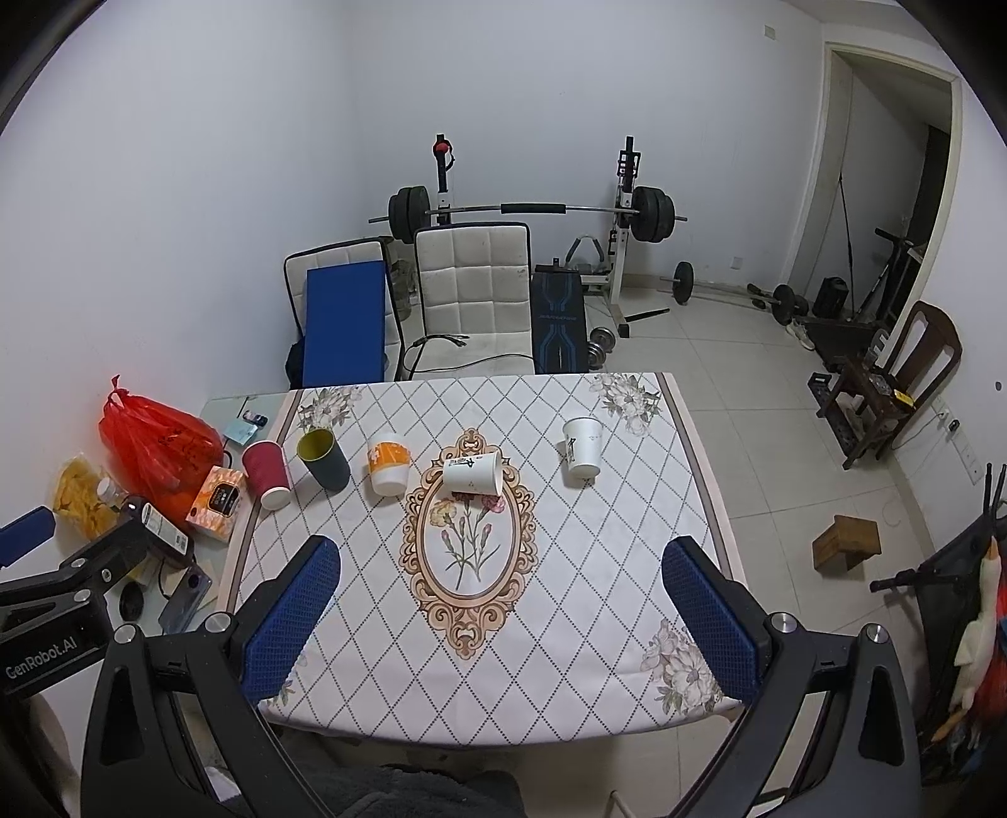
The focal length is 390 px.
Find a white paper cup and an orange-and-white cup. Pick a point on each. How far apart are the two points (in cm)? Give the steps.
White paper cup: at (582, 433), depth ≈ 64.9 cm
Orange-and-white cup: at (386, 447), depth ≈ 62.9 cm
Difference in the image plane ≈ 32.9 cm
Depth difference = 64.9 − 62.9 = 2.0 cm
Distance = √(difference in the image plane² + depth difference²) = √(32.9² + 2.0²) = 33.0 cm
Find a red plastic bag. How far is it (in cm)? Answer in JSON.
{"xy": [165, 450], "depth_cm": 55.3}
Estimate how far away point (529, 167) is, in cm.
186.6
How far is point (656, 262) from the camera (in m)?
2.334
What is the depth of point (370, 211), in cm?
200.1
